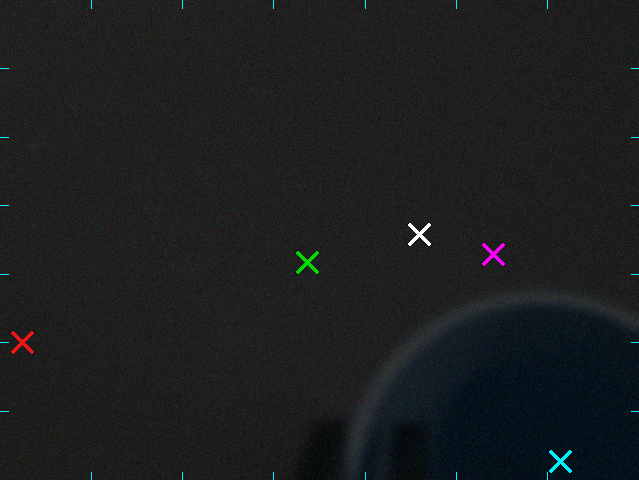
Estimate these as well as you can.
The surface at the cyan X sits 21 cm from the camera.
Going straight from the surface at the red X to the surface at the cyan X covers 21 cm.
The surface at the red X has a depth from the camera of 31 cm.
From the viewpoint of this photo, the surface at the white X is 30 cm away.
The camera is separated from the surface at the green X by 30 cm.
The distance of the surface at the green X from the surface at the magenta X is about 7 cm.
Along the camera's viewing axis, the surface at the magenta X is 28 cm out.
